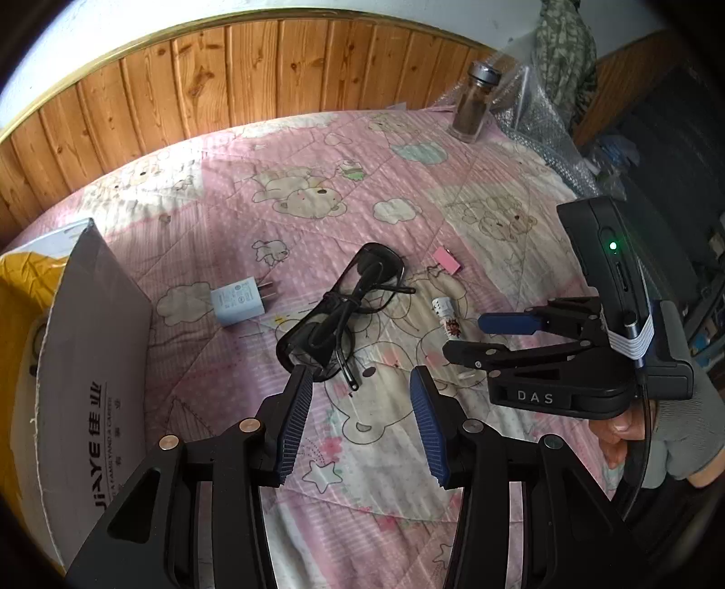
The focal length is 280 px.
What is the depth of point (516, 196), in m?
0.409
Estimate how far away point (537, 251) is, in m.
0.341
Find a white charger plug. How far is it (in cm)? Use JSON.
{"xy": [238, 301], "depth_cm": 22.0}
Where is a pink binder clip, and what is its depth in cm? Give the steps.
Position in the image: (447, 261)
Endpoints: (435, 250), (457, 272)
Apparent span = √((457 - 435)² + (272 - 250)²) = 31 px
True span ≈ 3.4 cm
Depth = focal length · true span / apparent span = 280 · 3.4 / 31 = 30.7 cm
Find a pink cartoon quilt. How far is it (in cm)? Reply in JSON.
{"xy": [317, 149], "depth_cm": 38.9}
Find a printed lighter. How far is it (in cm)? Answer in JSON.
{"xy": [451, 319], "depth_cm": 25.7}
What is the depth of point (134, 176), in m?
0.318
